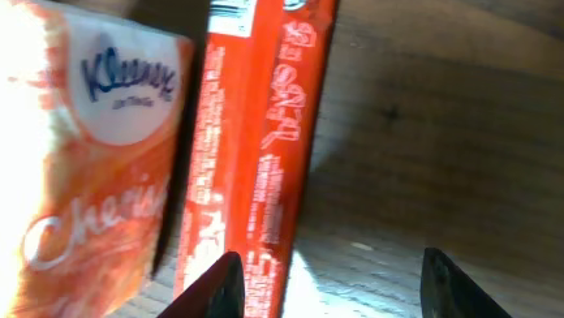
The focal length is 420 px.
Input: Out of the point at (x=295, y=291) and the point at (x=459, y=56), which is closer in?
Output: the point at (x=459, y=56)
Input: Which one's further back, the point at (x=33, y=37) or the point at (x=176, y=44)?
Output: the point at (x=176, y=44)
Input: What's the camera's distance to the point at (x=192, y=265)?
Output: 11.2 centimetres
Input: In this picture, how far from the camera is the point at (x=262, y=160)?
Output: 10.6 centimetres
Input: how far apart the point at (x=556, y=198) and the point at (x=192, y=265)
Output: 9.1 centimetres
Input: How far does the point at (x=556, y=198) lie from the point of view of this shot?
Output: 9.4 centimetres
Input: Between the point at (x=459, y=56) and the point at (x=262, y=160), what's the distance?
Output: 5.4 centimetres
Input: The point at (x=176, y=44) is how far from the point at (x=295, y=291)?
Output: 7.2 centimetres
